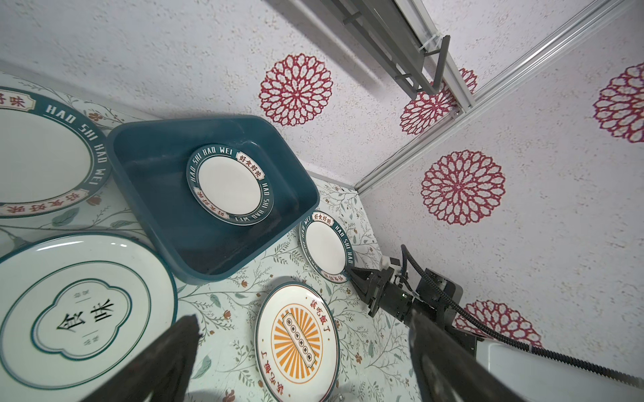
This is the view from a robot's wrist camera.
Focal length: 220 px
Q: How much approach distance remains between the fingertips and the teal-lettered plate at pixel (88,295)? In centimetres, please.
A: 12.6
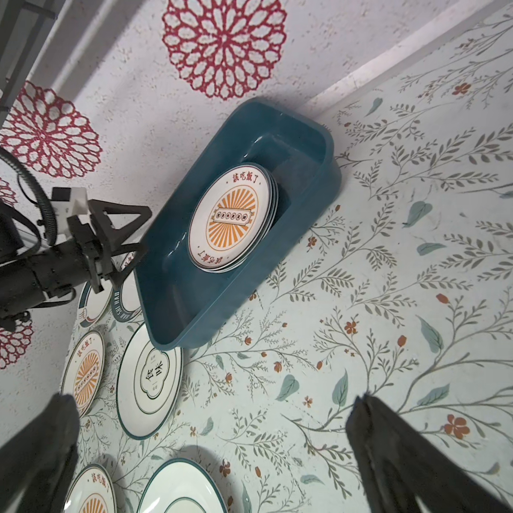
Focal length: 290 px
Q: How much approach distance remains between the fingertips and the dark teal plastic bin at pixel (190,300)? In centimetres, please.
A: 34.1
